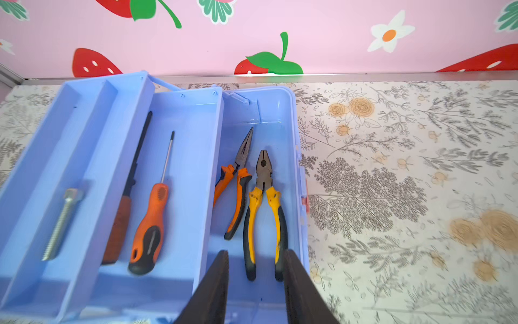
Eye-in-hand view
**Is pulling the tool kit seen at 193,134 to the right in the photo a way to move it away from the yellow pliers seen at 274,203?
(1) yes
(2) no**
2

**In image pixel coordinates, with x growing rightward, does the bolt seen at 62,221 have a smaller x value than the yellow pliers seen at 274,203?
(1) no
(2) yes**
2

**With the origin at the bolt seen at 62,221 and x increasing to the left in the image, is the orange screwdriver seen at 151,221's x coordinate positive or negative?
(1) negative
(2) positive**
1

